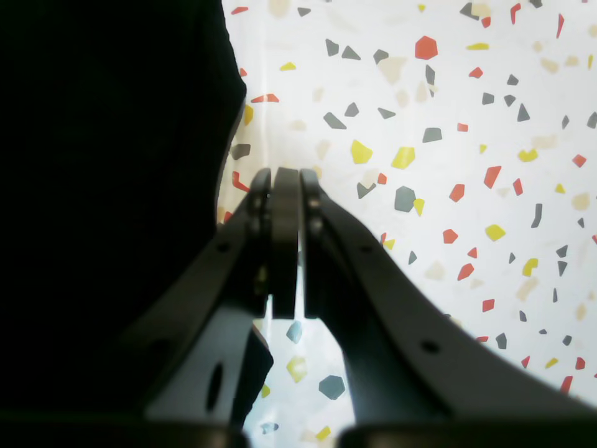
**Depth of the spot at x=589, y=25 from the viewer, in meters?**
0.206

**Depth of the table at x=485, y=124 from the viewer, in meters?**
0.197

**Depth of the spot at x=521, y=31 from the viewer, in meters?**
0.196

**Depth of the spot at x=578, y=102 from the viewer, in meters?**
0.209

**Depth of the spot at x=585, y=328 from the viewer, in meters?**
0.223

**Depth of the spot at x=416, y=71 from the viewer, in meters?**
0.185

